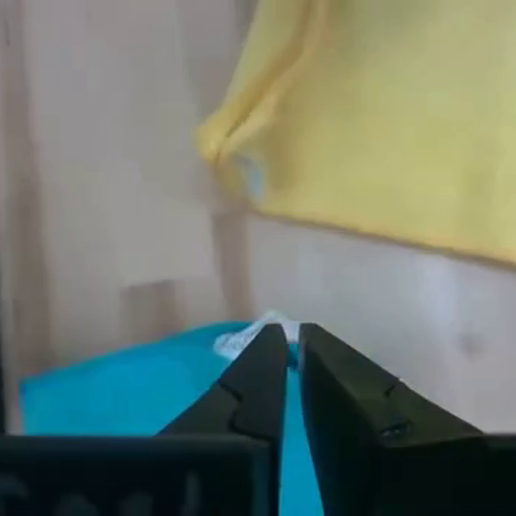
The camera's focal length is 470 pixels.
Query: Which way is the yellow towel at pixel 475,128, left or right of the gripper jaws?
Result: That's right.
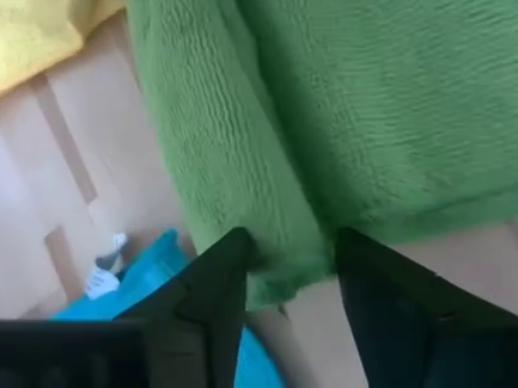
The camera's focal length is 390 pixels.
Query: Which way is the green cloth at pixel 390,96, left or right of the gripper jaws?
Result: That's right.
